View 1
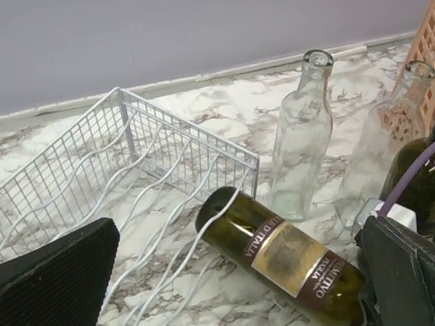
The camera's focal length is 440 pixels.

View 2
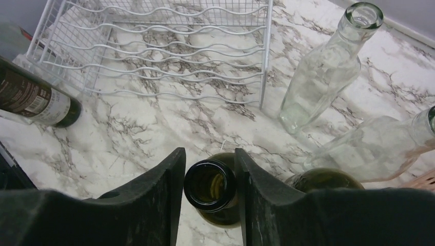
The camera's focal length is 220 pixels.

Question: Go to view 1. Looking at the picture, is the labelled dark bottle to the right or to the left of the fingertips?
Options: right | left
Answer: right

